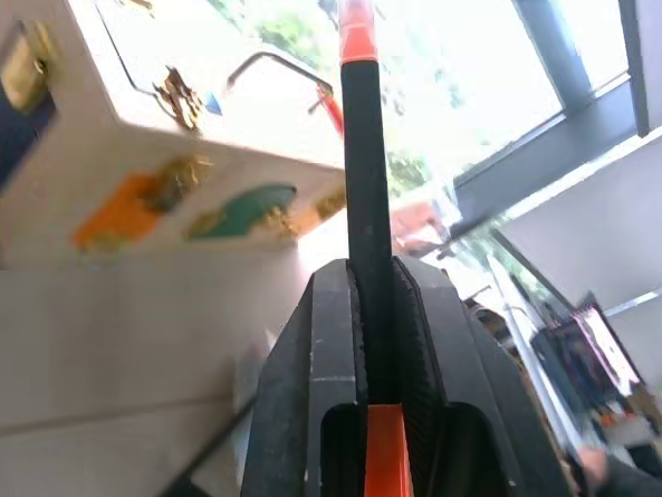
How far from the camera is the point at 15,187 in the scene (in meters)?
0.237

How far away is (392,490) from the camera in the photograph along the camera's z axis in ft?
0.249

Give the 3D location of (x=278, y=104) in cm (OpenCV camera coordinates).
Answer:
(-3.7, -10.2, 31.3)

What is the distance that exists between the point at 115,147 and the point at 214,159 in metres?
0.055

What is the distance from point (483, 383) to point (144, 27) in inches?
9.98

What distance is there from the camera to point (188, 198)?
0.269m

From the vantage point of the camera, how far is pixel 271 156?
0.274 m

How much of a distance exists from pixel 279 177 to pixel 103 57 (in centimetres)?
13.2

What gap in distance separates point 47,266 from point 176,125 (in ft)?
0.424

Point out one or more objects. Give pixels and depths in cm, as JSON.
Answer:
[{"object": "black barrel", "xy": [367, 208], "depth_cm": 9.6}]

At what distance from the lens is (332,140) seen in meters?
0.362

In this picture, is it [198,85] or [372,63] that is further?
[198,85]

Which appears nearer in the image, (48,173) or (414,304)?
(414,304)

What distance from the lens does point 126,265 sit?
303 mm

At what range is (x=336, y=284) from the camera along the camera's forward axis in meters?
0.081

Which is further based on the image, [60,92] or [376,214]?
[60,92]

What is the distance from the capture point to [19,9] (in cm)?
22.8

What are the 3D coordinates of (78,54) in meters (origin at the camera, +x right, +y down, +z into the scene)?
(-0.117, -0.090, 0.203)
